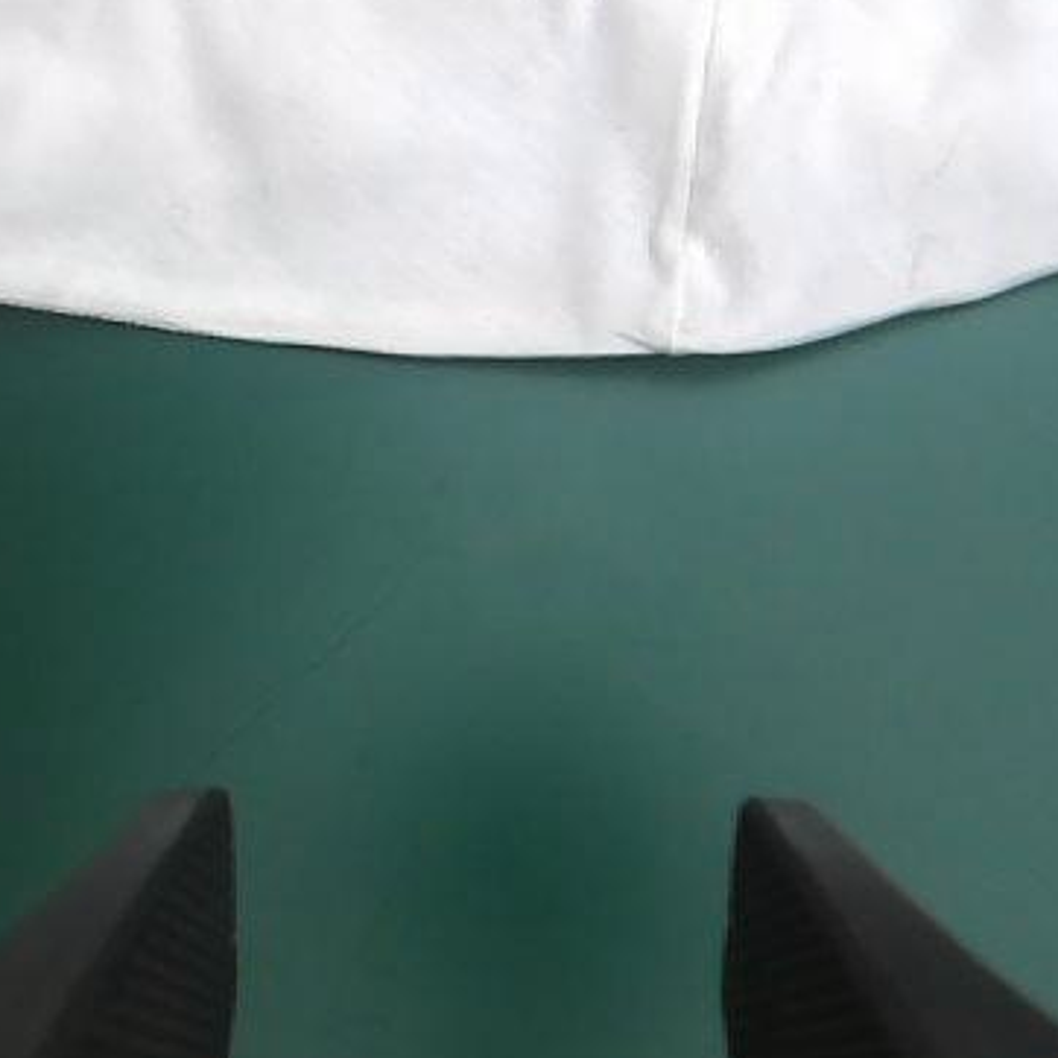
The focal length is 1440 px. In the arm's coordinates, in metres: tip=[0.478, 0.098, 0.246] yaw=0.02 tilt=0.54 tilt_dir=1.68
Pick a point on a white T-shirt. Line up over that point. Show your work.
White T-shirt: at (372, 118)
Where the gripper would land: (509, 832)
Offset right in the picture ≈ -0.030 m
Offset up in the picture ≈ 0.143 m
Picture right, in the arm's axes = (cos(yaw), sin(yaw)) = (cos(0.02), sin(0.02)) = (1.000, 0.020)
Picture up, in the arm's axes = (-sin(yaw), cos(yaw)) = (-0.020, 1.000)
Move = offset right × picture right + offset up × picture up = -0.030 × (1.000, 0.020) + 0.143 × (-0.020, 1.000) = (-0.033, 0.142) m
Target = tip + move = (0.478, 0.098) + (-0.033, 0.142) = (0.445, 0.240) m
Length of the move = √((-0.033)² + 0.142²) = 0.146 m
Lined up before the move (within 0.02 m)? 0.146 ≥ 0.02, so no
